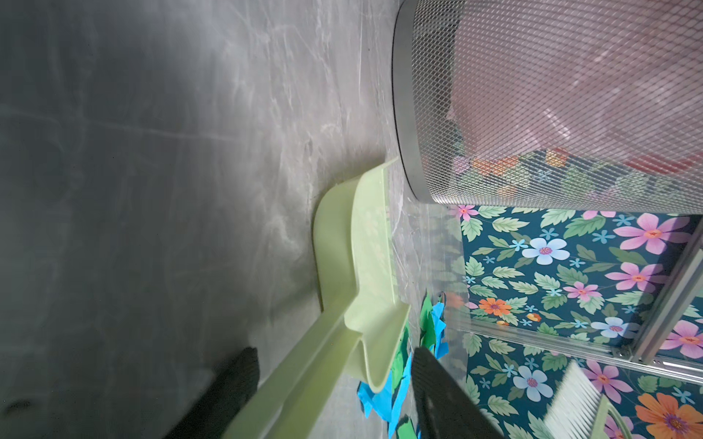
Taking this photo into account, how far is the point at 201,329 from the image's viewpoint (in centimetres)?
8.2

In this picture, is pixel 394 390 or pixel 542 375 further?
pixel 542 375

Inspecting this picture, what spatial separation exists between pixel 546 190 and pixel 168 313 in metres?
0.293

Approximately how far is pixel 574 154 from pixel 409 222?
0.460 ft

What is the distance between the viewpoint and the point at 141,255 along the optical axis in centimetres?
6.8

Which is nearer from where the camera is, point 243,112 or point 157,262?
point 157,262

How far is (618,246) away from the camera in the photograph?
521mm

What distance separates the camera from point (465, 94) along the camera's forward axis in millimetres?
196

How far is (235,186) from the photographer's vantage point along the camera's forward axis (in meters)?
0.092

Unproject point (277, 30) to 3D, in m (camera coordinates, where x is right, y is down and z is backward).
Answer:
(-0.026, -0.079, -0.108)

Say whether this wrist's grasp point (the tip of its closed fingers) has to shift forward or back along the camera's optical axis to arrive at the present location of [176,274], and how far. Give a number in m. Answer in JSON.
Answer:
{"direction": "back", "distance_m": 0.019}

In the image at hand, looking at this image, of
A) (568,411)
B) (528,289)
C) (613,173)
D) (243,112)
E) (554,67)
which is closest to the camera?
(243,112)

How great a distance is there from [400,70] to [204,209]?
0.675 ft

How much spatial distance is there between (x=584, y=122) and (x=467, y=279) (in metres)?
0.679

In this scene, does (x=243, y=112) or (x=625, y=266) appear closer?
(x=243, y=112)

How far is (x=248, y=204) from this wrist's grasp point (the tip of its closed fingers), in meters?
0.067

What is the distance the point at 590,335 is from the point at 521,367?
7.85 inches

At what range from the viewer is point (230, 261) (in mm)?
90

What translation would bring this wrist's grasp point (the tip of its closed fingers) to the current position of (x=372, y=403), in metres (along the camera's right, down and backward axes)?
(0.026, 0.068, -0.077)

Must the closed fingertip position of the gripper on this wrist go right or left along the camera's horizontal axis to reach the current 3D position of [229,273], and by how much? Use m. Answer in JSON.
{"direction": "left", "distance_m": 0.039}

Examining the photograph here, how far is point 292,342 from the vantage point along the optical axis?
11.8 cm

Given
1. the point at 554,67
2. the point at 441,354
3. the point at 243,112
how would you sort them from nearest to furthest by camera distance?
the point at 243,112
the point at 554,67
the point at 441,354

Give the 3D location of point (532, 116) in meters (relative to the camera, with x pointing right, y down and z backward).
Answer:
(0.142, -0.072, -0.177)

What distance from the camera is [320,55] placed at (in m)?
0.134

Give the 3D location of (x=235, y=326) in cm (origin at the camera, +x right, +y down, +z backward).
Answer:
(-3.8, 3.7, -9.3)

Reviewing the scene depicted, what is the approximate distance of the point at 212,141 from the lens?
0.084 metres

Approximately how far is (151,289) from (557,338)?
3.417 ft
